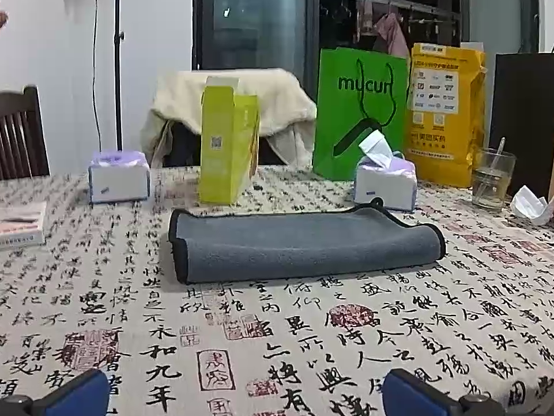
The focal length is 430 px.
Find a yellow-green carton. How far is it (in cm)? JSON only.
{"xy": [227, 112], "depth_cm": 60.6}
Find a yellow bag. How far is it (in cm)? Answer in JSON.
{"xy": [445, 136], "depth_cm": 83.1}
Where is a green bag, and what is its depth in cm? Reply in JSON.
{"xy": [362, 86], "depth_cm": 78.7}
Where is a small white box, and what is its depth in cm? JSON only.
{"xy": [119, 177], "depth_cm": 66.3}
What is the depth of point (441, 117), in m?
0.819
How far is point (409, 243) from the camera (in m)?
0.444
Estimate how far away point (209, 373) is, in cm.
28.6
